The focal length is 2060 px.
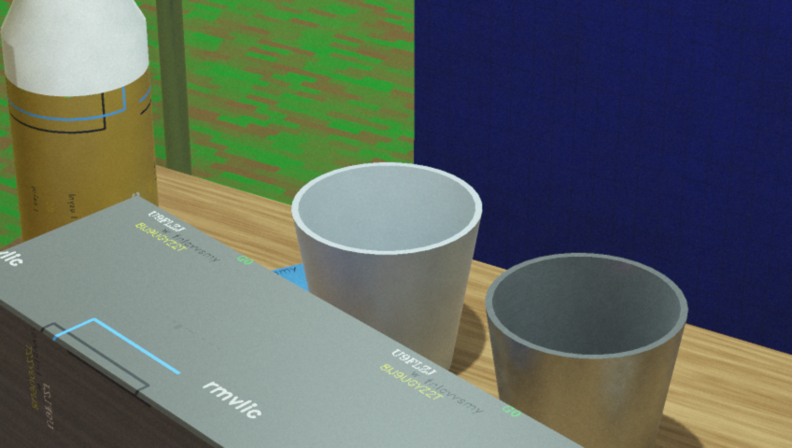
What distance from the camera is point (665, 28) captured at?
134.4cm

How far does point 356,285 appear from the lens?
36.71 inches

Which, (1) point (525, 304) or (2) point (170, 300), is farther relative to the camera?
(1) point (525, 304)

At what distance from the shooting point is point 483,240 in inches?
59.07

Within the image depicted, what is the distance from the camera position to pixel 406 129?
2709 millimetres

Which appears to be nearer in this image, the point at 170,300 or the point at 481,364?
the point at 170,300

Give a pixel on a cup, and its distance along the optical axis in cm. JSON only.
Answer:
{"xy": [391, 221], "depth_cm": 100.2}

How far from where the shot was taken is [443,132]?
1.477 m

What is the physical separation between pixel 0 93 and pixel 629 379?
6.801 ft

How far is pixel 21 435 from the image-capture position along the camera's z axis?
50.0cm

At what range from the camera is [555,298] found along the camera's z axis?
0.914 m

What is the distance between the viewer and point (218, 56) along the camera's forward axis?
9.548ft

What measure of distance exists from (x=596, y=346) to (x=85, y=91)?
0.874 ft

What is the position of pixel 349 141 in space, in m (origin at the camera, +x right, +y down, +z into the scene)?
(-0.060, -0.107, 2.679)

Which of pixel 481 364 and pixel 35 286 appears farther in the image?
pixel 481 364

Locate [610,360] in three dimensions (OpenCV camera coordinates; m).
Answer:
(0.087, 0.056, 0.838)

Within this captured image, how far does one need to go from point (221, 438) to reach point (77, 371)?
0.049 meters

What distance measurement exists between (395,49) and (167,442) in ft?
8.197
